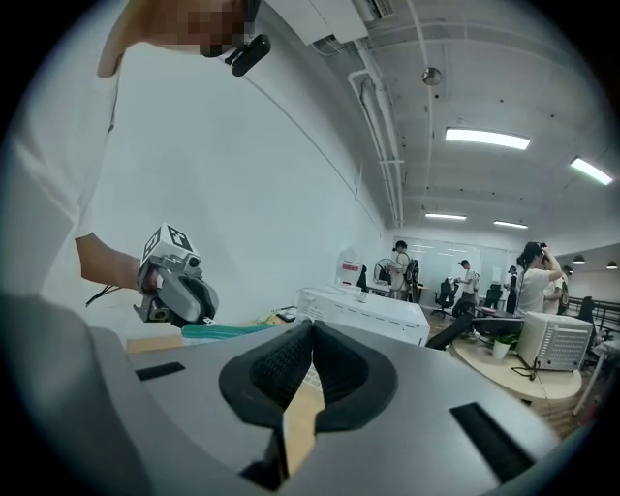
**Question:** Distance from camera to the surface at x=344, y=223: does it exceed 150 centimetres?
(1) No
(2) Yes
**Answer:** (2) Yes

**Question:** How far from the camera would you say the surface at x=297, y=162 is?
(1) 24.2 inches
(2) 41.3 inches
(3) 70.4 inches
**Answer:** (2) 41.3 inches

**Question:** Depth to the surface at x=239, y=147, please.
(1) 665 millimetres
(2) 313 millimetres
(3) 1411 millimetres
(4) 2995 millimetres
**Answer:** (1) 665 millimetres

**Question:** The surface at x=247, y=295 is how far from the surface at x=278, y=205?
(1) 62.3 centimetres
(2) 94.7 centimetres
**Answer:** (1) 62.3 centimetres

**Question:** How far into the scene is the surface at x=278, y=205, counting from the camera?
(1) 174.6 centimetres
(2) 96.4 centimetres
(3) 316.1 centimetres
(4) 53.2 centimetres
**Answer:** (2) 96.4 centimetres

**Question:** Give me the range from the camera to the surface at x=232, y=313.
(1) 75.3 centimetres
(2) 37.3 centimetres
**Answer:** (1) 75.3 centimetres

